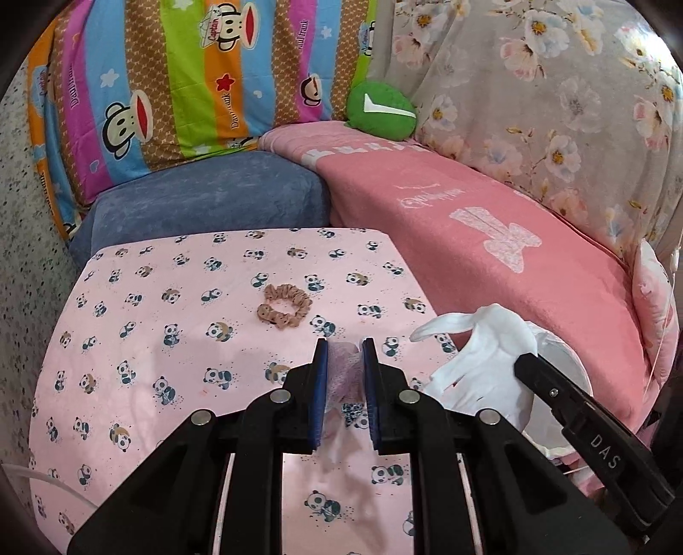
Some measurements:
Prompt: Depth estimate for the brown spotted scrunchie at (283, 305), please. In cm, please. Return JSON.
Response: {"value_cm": 35.9}

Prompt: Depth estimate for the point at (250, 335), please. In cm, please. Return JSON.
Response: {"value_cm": 31.4}

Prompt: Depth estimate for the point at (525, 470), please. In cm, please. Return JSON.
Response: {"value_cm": 4.3}

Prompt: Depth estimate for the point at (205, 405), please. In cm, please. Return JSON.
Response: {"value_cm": 23.5}

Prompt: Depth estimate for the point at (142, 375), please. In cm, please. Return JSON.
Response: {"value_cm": 23.6}

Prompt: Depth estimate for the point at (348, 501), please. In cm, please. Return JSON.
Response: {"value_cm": 18.8}

